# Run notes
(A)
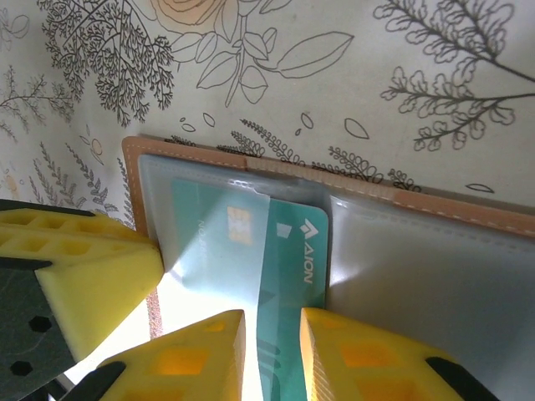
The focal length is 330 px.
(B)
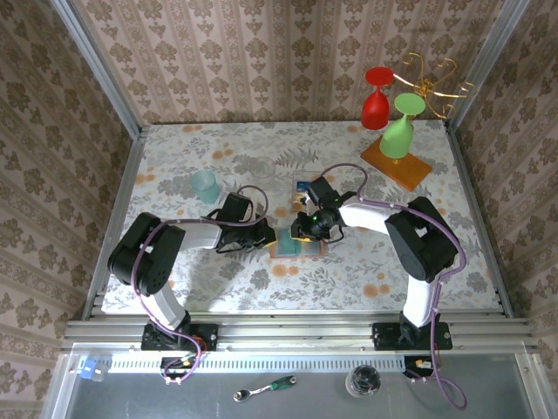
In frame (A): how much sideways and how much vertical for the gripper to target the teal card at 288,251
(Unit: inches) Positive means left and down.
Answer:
[-0.2, -0.7]
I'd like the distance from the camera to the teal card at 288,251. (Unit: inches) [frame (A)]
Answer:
3.8
